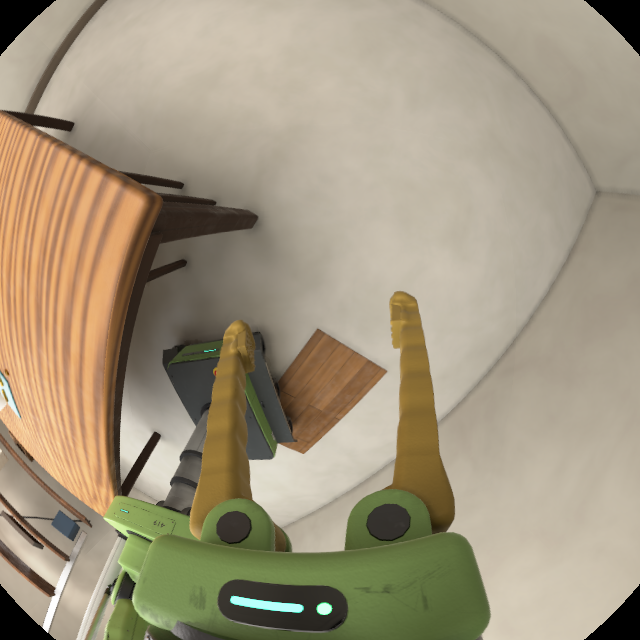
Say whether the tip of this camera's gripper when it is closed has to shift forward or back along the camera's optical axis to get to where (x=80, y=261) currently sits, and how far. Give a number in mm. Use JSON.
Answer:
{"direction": "forward", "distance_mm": 40}

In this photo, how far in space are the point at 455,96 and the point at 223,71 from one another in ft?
3.249

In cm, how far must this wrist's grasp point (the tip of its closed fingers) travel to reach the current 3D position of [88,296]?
31.7

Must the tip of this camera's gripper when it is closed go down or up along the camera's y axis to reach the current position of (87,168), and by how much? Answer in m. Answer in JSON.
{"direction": "up", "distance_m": 0.187}

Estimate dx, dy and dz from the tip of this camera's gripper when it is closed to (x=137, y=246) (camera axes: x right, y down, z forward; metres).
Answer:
(-0.210, -0.085, 0.052)

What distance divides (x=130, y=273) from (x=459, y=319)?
1191 millimetres

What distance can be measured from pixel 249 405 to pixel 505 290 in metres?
1.279

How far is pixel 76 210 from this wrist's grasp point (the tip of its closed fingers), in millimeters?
342

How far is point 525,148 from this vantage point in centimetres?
70.4

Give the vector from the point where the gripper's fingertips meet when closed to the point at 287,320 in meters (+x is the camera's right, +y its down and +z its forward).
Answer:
(-0.136, 0.001, 0.871)

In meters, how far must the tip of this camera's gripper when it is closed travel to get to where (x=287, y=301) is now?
0.853

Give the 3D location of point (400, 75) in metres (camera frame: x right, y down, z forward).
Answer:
(0.330, -1.001, 0.634)

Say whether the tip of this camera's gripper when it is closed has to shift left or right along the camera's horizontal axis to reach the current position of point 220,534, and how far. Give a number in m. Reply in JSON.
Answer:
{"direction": "left", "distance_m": 0.023}

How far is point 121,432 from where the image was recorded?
141.5 cm

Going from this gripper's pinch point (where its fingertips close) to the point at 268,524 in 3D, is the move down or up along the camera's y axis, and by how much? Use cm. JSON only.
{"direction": "down", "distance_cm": 4.6}

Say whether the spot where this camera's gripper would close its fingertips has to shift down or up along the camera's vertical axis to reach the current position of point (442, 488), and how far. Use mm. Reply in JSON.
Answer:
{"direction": "down", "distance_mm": 38}

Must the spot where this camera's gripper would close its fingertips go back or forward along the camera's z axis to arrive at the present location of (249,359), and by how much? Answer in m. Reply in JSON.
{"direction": "back", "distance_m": 0.032}

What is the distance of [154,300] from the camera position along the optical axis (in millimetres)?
1007

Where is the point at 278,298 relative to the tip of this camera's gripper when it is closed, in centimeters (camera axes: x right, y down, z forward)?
(-16.9, -8.9, 83.4)

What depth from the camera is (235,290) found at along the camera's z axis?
99.4cm
